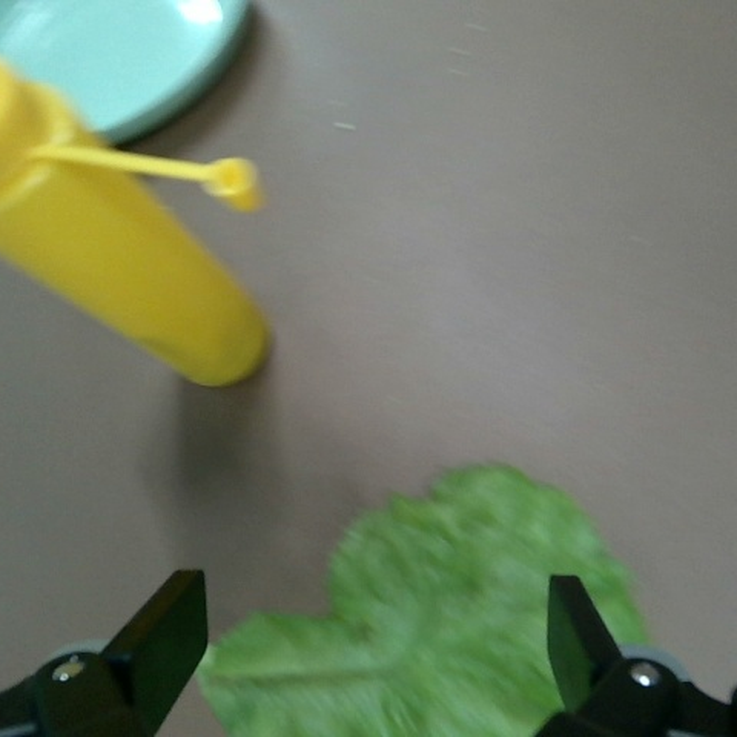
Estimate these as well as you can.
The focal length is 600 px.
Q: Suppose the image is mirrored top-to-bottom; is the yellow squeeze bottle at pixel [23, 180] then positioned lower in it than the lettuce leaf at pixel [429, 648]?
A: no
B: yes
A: B
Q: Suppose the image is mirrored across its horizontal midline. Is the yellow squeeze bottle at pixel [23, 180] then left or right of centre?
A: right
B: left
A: B
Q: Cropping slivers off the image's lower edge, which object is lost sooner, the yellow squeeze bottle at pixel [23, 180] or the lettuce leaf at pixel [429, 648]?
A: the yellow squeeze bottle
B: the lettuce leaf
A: B
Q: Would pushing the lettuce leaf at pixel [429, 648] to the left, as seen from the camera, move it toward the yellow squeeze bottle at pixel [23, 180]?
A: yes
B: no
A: A
